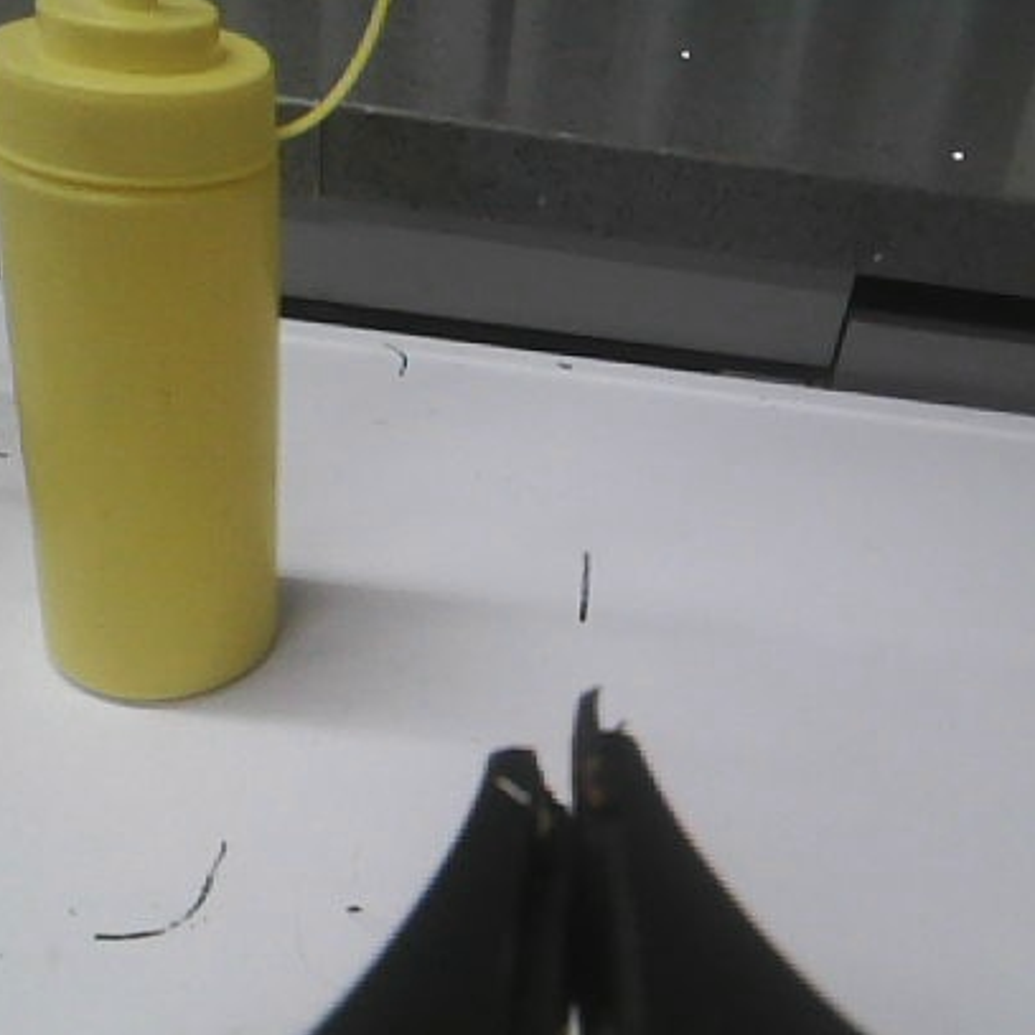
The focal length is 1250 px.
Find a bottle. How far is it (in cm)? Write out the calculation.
Position in the image: (130, 113)
Endpoints: (7, 315), (279, 301)
Apparent size = √((279 − 7)² + (315 − 301)²) = 272 px
Physical size ≈ 6.0 cm
Depth = focal length × physical size ÷ apparent size = 1250 × 6.0 ÷ 272 = 27.6 cm
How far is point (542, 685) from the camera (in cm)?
36.4
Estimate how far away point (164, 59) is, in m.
0.261
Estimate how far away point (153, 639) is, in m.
0.324
